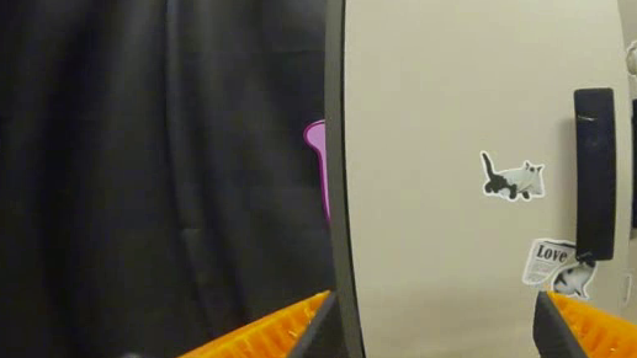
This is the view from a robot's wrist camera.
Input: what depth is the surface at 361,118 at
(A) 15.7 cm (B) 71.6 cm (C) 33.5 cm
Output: (C)
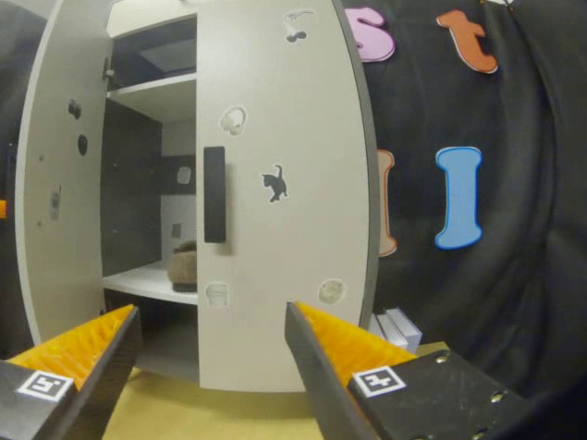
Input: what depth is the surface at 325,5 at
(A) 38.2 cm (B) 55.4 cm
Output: (A)
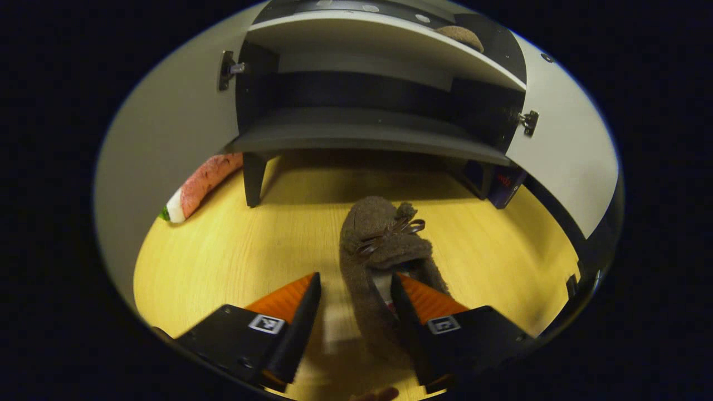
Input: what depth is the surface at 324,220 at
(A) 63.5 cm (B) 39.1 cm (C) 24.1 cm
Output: (C)
